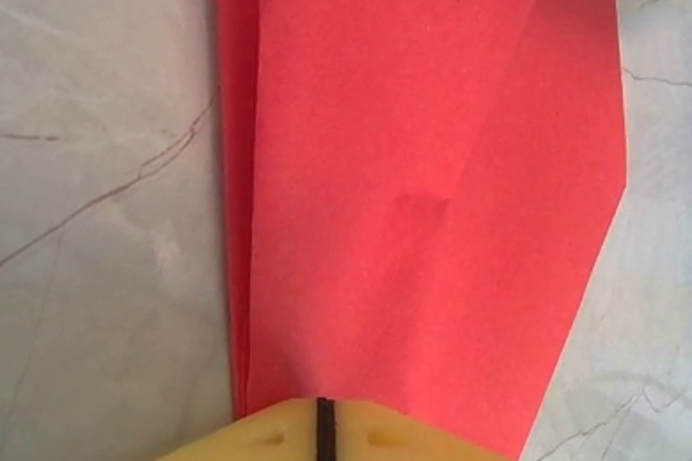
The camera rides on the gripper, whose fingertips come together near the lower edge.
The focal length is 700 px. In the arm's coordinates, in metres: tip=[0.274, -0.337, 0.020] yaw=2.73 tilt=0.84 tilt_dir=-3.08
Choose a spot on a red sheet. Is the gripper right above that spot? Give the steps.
Red sheet: at (421, 48)
Spot straight below the gripper: (305, 429)
Error right in the picture ≈ 0.021 m
Error up in the picture ≈ 0.053 m
Picture right, in the arm's axes = (cos(yaw), sin(yaw)) = (cos(2.73), sin(2.73)) = (-0.916, 0.400)
Picture up, in the arm's axes = (-sin(yaw), cos(yaw)) = (-0.400, -0.916)
Move = error right × picture right + error up × picture up = 0.021 × (-0.916, 0.400) + 0.053 × (-0.400, -0.916) = (-0.040, -0.040) m
Goal = tip + move = (0.274, -0.337) + (-0.040, -0.040) = (0.234, -0.377) m
Length of the move = √((-0.040)² + (-0.040)²) = 0.057 m
Lined up (within 0.02 m)? 0.057 ≥ 0.02, so no
